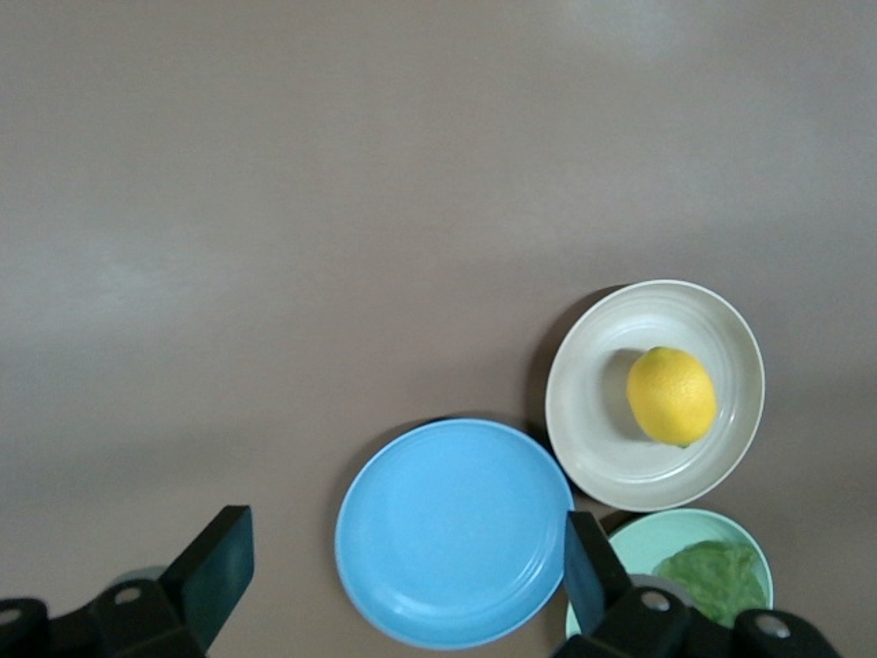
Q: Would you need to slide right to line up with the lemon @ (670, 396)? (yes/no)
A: Yes.
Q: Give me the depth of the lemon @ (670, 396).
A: 15.7 inches.
